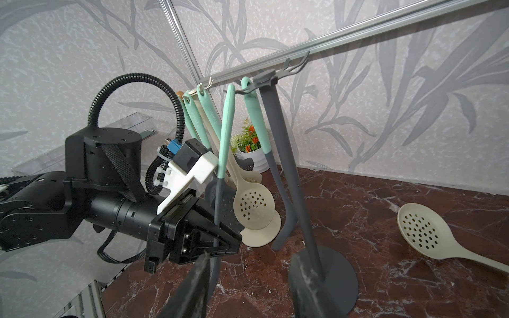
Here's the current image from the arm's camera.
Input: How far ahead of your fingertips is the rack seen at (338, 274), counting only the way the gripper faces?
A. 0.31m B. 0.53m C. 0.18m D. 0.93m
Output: C. 0.18m
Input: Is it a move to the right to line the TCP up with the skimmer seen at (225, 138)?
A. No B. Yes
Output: A. No
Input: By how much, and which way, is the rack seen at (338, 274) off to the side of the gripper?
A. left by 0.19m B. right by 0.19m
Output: B. right by 0.19m
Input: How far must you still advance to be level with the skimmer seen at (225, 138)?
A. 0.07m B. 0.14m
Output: B. 0.14m
